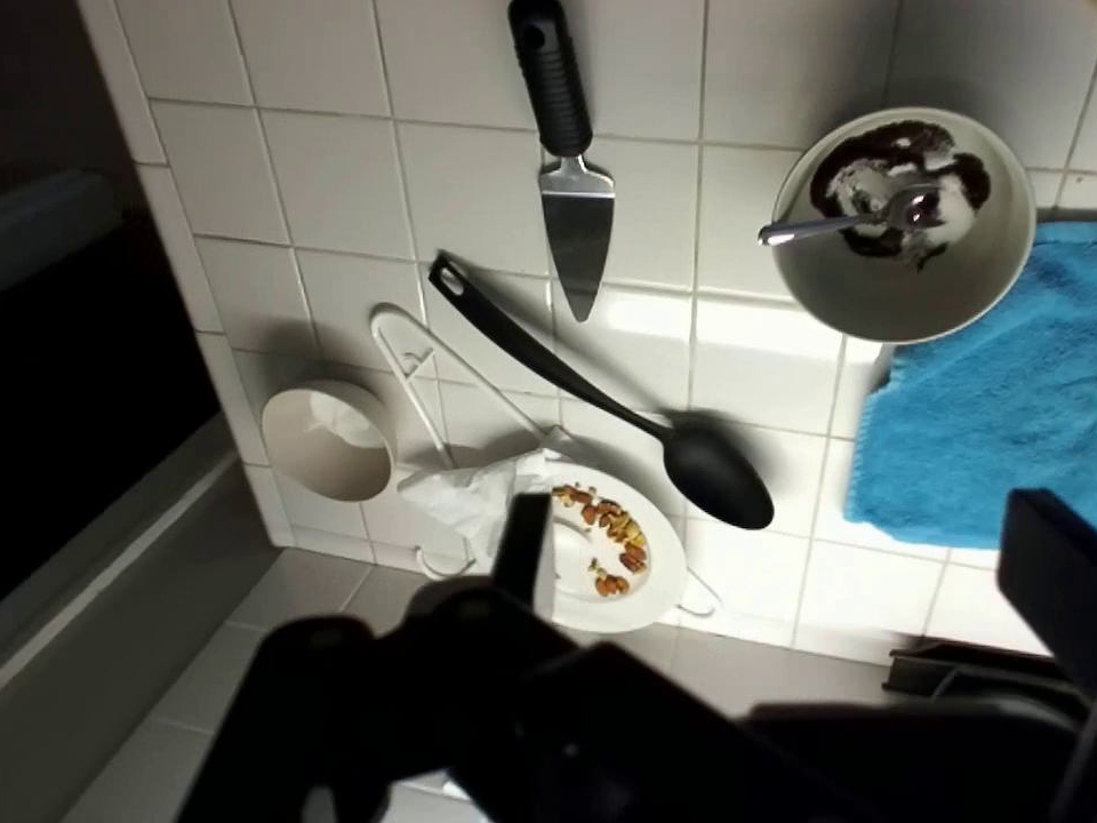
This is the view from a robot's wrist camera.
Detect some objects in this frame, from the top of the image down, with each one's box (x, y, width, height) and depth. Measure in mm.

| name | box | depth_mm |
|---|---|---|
| white bowl | [772, 107, 264, 236] | 537 |
| metal spoon | [758, 184, 185, 63] | 522 |
| metal spoon | [429, 255, 345, 274] | 665 |
| white plastic hanger | [369, 303, 352, 314] | 696 |
| white bowl | [262, 381, 136, 121] | 762 |
| white crumpled napkin | [398, 426, 186, 148] | 730 |
| white plate | [551, 464, 136, 169] | 763 |

